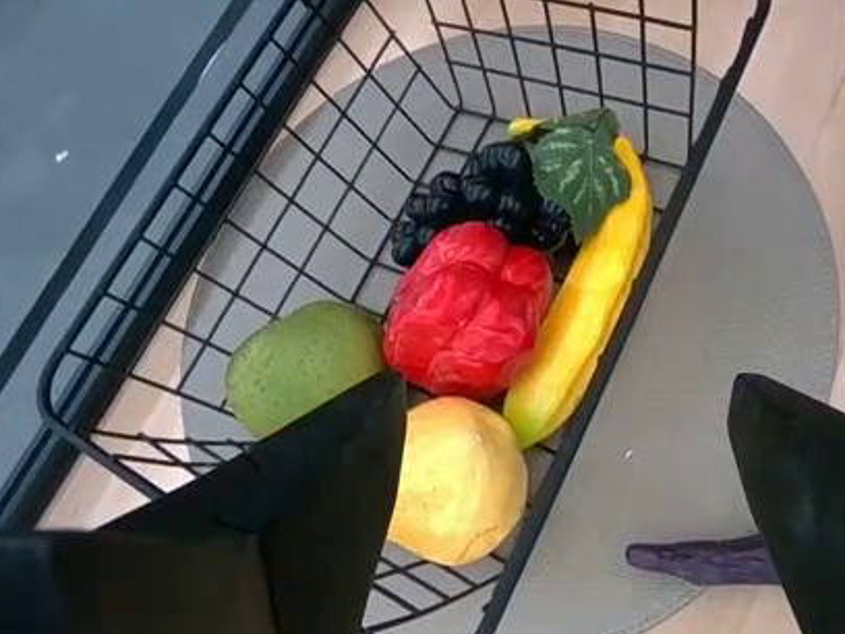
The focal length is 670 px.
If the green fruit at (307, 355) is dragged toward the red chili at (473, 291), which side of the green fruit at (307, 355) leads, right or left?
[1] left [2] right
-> 2
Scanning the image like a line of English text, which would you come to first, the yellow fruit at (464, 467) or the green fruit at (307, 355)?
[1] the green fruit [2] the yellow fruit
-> 1
